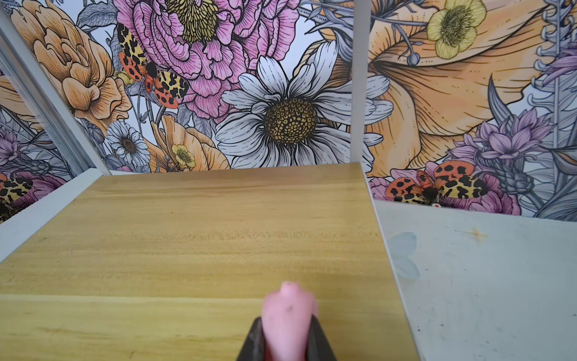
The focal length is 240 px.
(1) I'd like the distance from the camera to the pink pig at (288, 300).
Solution: 0.089 meters
(2) I'd like the distance from the camera to the spot at (448, 20).
Solution: 0.304 meters
(3) I'd like the distance from the camera to the spot at (519, 331).
Solution: 0.251 meters
(4) I'd like the distance from the camera to the spot at (497, 355).
Solution: 0.236 meters
(5) I'd like the distance from the camera to the spot at (180, 332).
Solution: 0.124 meters
(6) I'd like the distance from the camera to the spot at (210, 75).
Solution: 0.439 meters
(7) Guess how far the spot at (3, 89) is from the lens.
Solution: 0.538 meters
(8) If I'm looking through this camera, how far away is the spot at (26, 148)?
Solution: 0.576 meters
